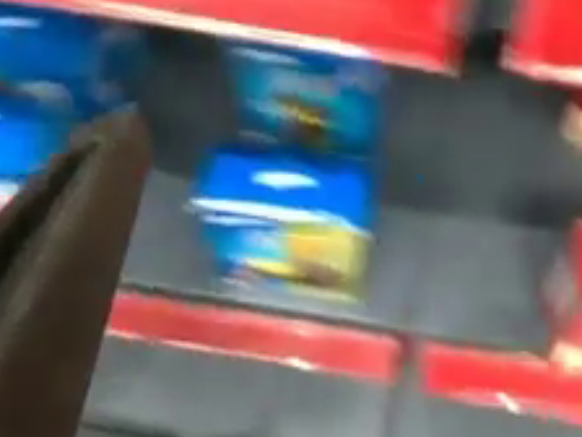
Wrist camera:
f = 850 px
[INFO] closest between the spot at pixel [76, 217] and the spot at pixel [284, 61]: the spot at pixel [76, 217]
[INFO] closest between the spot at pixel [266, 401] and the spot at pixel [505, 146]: the spot at pixel [505, 146]
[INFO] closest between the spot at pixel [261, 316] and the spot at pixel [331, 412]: the spot at pixel [261, 316]
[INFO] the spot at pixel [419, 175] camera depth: 673 mm
